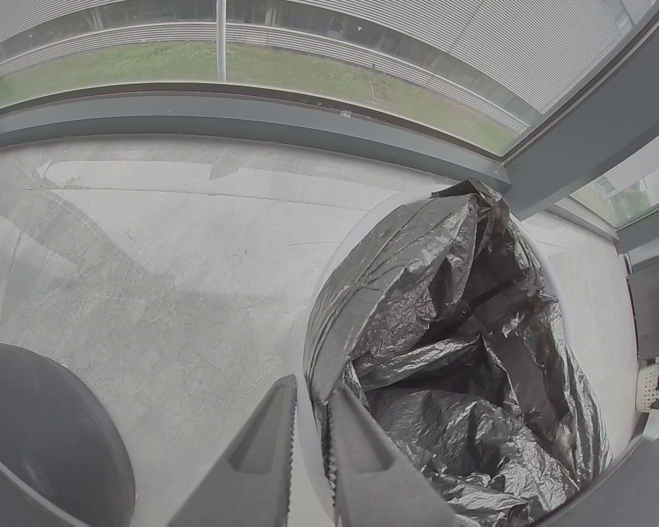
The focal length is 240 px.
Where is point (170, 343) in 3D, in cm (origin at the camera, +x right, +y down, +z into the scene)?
(-19.9, 10.4, 26.1)

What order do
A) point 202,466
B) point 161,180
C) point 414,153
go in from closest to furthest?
point 202,466 → point 161,180 → point 414,153

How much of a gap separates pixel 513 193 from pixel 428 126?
29.4 centimetres

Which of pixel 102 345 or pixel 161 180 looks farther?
pixel 161 180

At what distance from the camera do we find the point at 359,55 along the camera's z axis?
0.307 m

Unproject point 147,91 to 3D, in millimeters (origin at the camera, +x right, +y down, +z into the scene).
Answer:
(-318, -307, 299)

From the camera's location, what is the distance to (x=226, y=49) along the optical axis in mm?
270

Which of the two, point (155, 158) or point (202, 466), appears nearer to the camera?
point (202, 466)

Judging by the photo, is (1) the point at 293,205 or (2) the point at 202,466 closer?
(2) the point at 202,466

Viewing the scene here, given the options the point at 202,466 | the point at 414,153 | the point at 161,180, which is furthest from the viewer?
the point at 414,153

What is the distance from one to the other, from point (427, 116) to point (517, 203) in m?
0.325

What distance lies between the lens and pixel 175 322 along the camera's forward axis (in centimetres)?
27.0

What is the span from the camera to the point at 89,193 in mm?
267

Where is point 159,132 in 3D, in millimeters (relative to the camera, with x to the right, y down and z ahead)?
(-288, -225, 321)

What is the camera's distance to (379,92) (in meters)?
0.377

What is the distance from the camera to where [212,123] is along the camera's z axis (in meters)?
0.331

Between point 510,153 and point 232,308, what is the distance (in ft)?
2.401

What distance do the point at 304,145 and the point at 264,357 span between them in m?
0.350

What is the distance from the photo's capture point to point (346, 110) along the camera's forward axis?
16.20 inches

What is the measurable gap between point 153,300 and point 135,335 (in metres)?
0.052

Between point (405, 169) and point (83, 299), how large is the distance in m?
0.596

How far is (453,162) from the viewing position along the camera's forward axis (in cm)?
46.9

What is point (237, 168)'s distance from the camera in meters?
0.357
